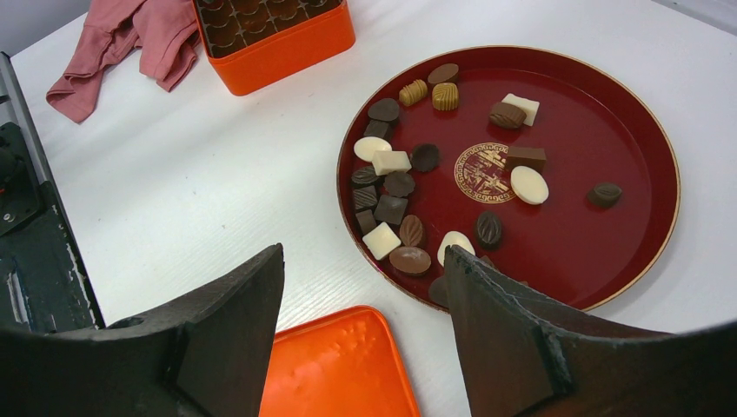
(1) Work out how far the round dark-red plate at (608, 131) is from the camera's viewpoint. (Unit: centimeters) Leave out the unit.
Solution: 36.8
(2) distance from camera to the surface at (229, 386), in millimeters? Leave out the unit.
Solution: 90
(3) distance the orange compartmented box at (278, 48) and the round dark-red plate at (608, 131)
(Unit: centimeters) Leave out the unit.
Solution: 37.4
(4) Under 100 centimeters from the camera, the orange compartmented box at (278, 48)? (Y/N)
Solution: Y.
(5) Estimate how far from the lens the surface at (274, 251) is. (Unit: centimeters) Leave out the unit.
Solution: 13.5
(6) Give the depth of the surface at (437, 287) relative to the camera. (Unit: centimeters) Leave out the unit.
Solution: 31.3
